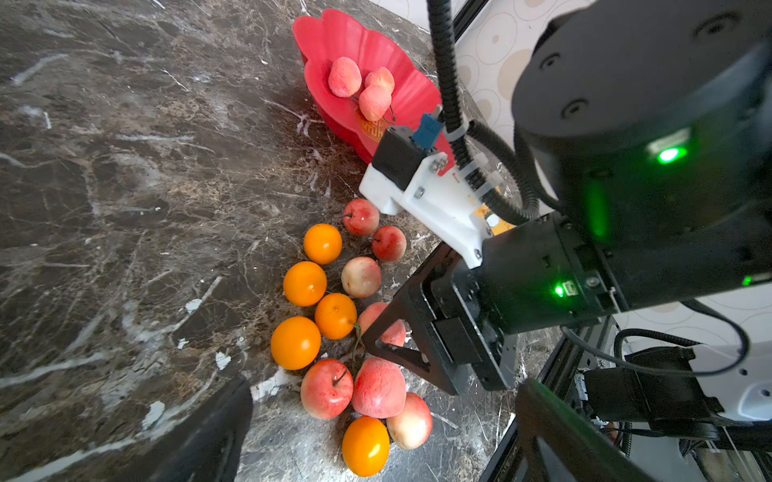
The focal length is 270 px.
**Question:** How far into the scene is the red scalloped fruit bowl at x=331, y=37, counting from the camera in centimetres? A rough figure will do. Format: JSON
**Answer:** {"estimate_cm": 35}

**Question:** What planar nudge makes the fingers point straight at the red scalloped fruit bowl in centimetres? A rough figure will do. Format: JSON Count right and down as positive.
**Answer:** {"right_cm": -7, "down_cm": -15}

